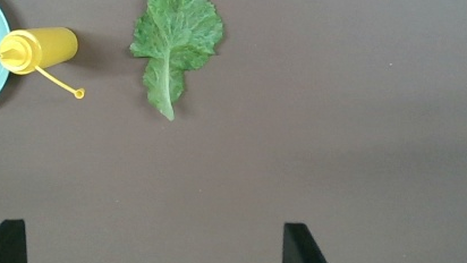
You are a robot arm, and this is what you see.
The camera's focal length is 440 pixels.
### Moving the center of a region of interest from the leaf over to the yellow squeeze bottle at (32,49), is the horizontal move to the left or right?
left

### Poking the yellow squeeze bottle at (32,49) so it moves away from the image's vertical centre line: right or left side?
right

